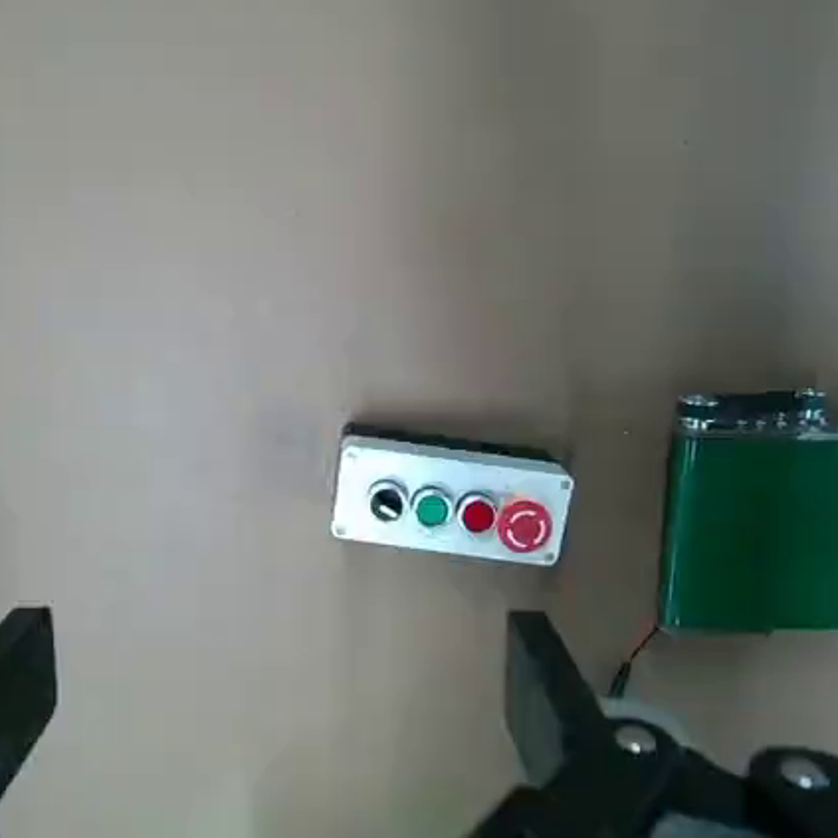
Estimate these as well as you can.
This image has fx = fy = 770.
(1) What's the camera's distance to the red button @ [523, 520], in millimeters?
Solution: About 548 millimeters from the camera.
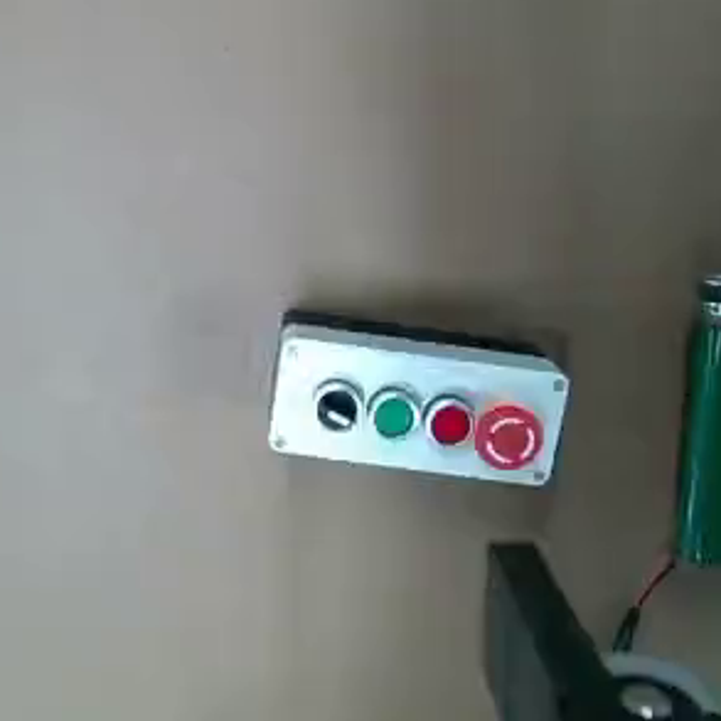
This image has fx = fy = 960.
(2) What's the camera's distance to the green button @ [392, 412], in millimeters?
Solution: About 554 millimeters from the camera.
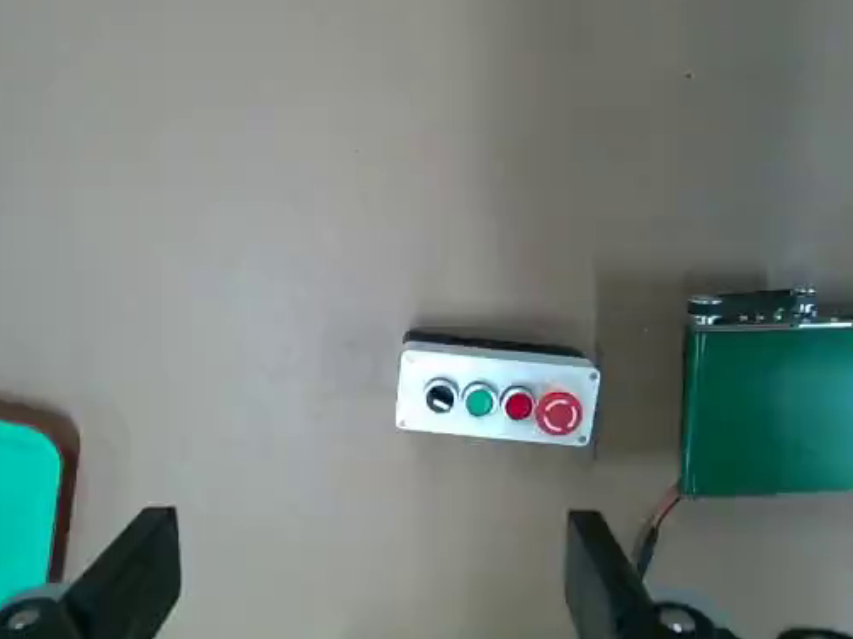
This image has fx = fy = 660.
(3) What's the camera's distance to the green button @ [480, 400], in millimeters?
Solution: About 555 millimeters from the camera.
